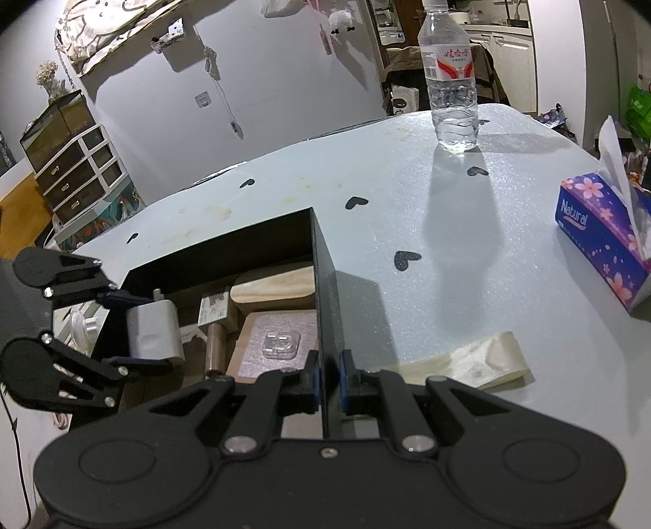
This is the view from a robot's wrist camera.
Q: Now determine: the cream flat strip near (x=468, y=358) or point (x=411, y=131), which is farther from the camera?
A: point (x=411, y=131)
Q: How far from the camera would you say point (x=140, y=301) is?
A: 22.4 cm
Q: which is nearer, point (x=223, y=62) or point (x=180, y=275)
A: point (x=180, y=275)
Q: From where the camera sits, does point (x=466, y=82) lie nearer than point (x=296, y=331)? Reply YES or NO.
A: NO
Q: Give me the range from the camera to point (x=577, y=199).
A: 18.1 cm
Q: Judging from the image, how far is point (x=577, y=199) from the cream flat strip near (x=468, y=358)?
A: 16.5 cm
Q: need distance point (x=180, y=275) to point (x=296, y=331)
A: 13.4 cm
